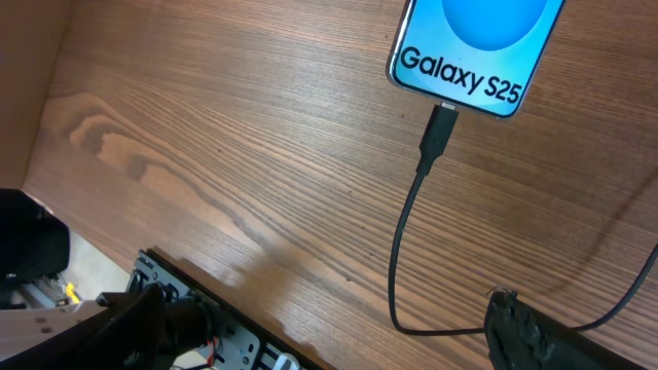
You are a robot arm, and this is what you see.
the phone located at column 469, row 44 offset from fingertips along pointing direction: 9cm
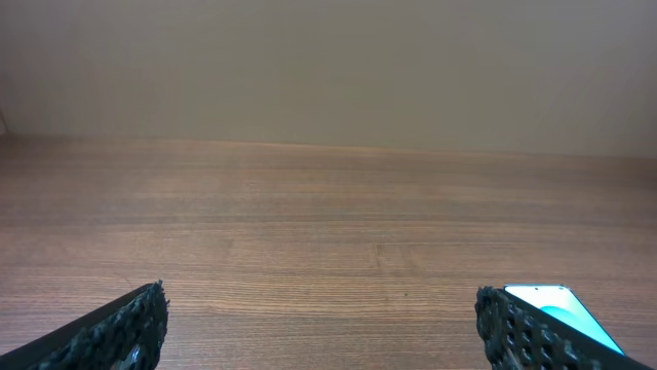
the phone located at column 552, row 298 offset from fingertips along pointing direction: 17cm
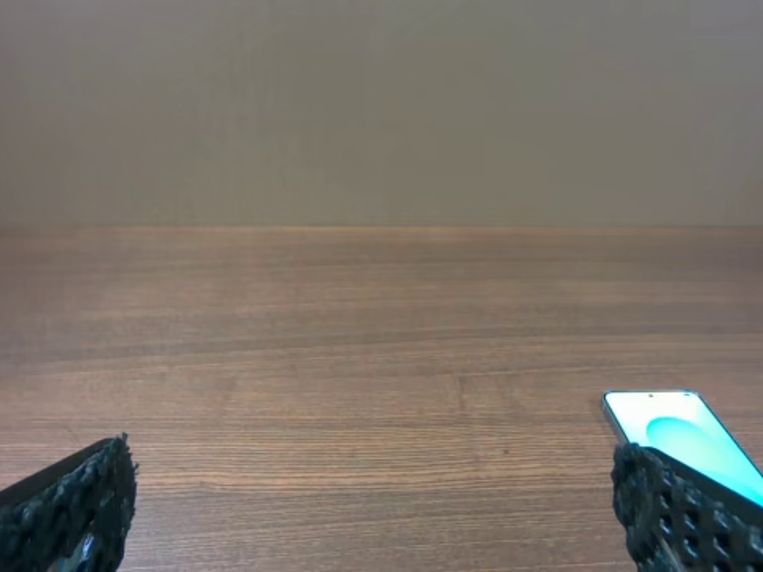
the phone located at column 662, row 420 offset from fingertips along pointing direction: 20cm
